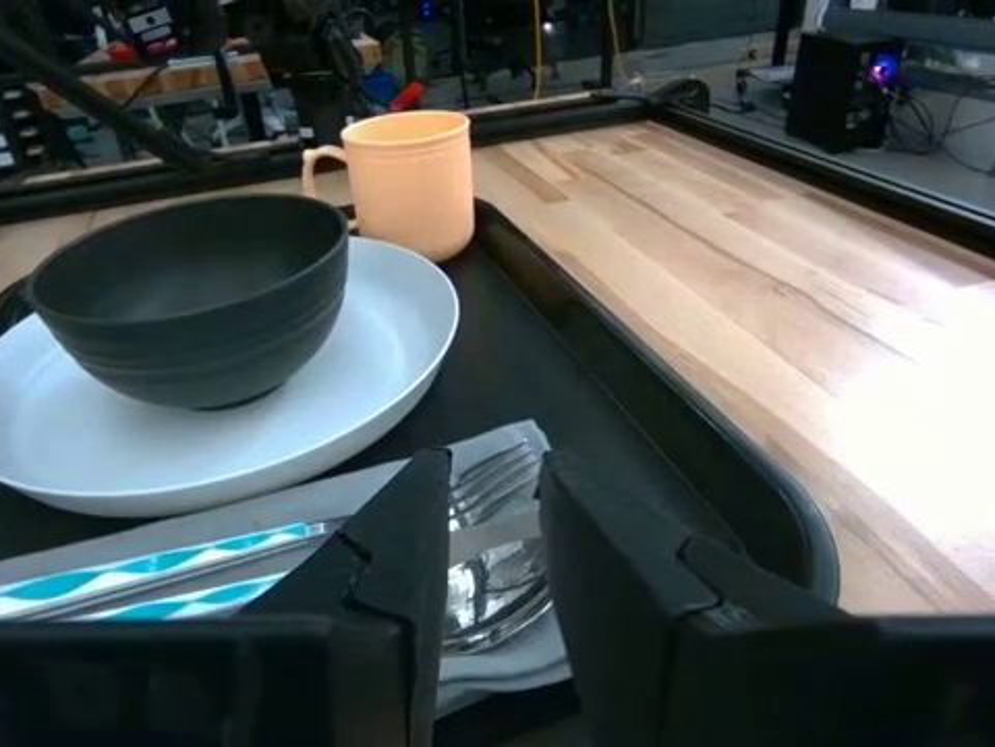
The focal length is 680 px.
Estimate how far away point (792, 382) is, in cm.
32.7
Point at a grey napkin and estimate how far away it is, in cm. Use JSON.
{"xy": [523, 665], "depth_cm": 20.1}
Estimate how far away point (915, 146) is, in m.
2.985
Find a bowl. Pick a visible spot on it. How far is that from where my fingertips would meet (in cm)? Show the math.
Where the fingertips would meet: at (509, 486), depth ≈ 10.9 cm
Bowl: at (179, 260), depth ≈ 37.3 cm
Ahead = object depth - fingertip depth = 37.3 - 10.9 = 26.4 cm
Right of the fingertips ≈ -15.7 cm
Down from the fingertips ≈ -8.0 cm
Distance = √(ahead² + right² + down²) = √(26.4² + (-15.7)² + (-8.0)²) = 31.7 cm
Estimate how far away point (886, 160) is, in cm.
289.7
